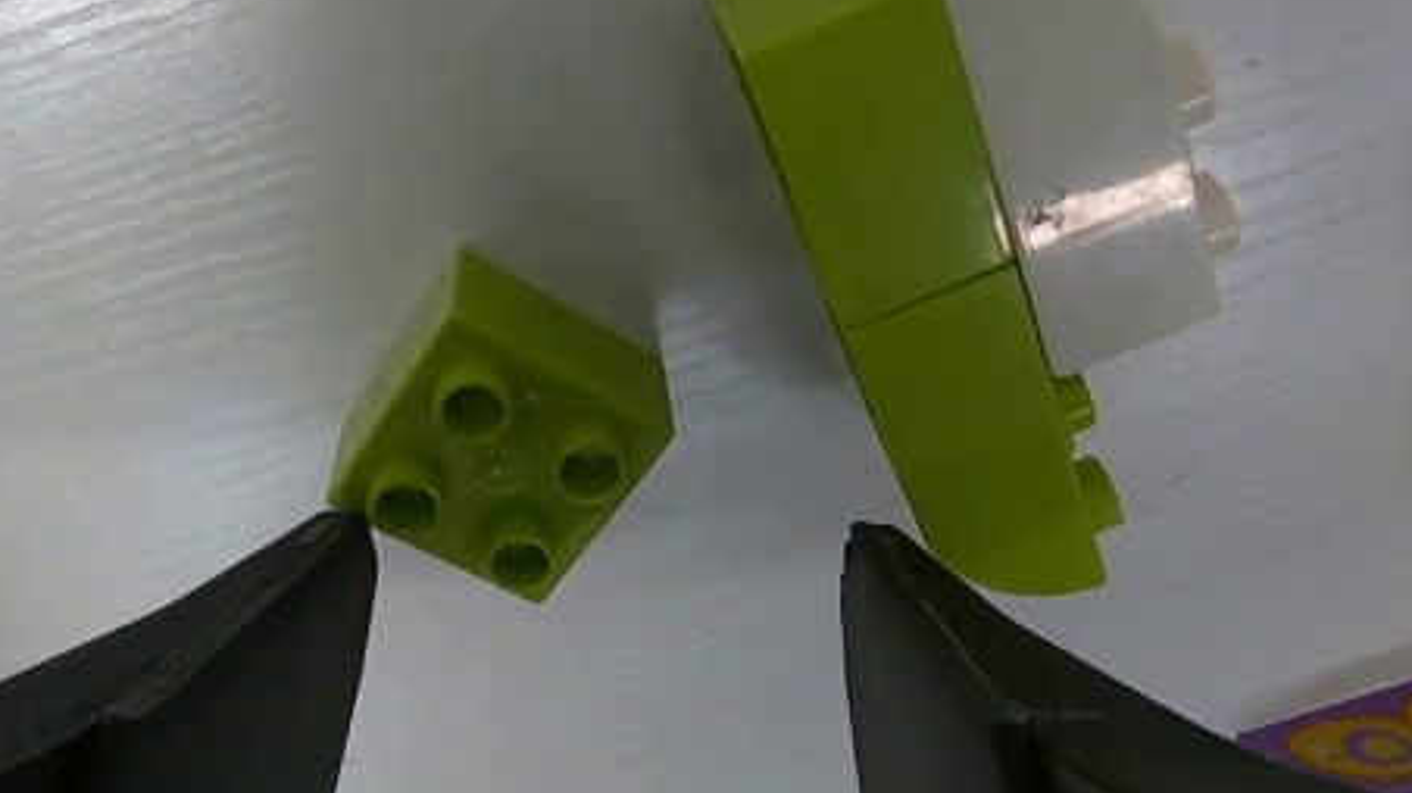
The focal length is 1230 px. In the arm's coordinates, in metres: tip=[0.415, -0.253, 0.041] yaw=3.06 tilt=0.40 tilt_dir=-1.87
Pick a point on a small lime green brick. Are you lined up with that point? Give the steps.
Small lime green brick: pixel (510, 416)
Where the gripper would land: (589, 527)
Offset right in the picture ≈ -0.008 m
Offset up in the picture ≈ 0.017 m
Picture right, in the arm's axes = (cos(yaw), sin(yaw)) = (cos(3.06), sin(3.06)) = (-0.997, 0.082)
Picture up, in the arm's axes = (-sin(yaw), cos(yaw)) = (-0.082, -0.997)
Move = offset right · picture right + offset up · picture up = -0.008 · (-0.997, 0.082) + 0.017 · (-0.082, -0.997) = (0.007, -0.018) m
New position = tip + move = (0.415, -0.253) + (0.007, -0.018) = (0.422, -0.271) m
Distance to move = √(0.007² + (-0.018)²) = 0.019 m
Lined up (within 0.02 m)? 0.019 < 0.02, so yes
